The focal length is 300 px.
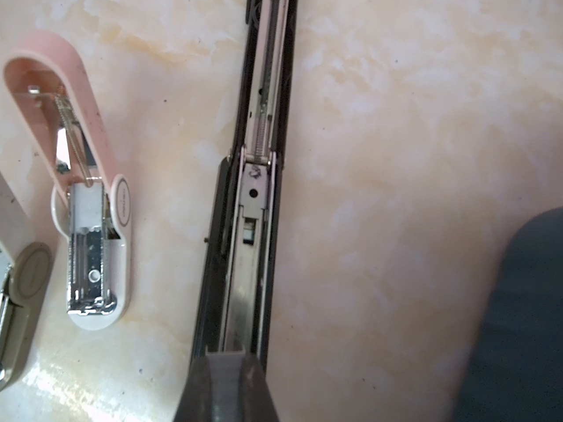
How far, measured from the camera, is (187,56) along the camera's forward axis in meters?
0.16

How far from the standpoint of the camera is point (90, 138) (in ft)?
0.32

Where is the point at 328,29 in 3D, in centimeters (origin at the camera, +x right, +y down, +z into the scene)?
(2.5, -9.9, 17.8)

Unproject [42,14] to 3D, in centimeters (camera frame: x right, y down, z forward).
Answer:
(-13.4, -10.4, 14.1)

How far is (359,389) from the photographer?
152 mm

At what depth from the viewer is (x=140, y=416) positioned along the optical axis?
5.00 inches

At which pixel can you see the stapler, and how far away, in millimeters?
(248, 223), 124 millimeters

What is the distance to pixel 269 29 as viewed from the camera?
0.459 ft

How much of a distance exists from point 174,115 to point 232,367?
119 mm

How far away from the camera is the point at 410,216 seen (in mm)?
172

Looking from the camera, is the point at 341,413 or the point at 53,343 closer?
the point at 53,343

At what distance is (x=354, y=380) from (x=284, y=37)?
156mm

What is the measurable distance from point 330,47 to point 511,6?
0.12 metres

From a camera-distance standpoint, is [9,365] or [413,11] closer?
[9,365]

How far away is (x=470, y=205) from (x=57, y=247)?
0.21 m

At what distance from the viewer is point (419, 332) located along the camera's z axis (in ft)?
0.54

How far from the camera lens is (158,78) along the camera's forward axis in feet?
0.49
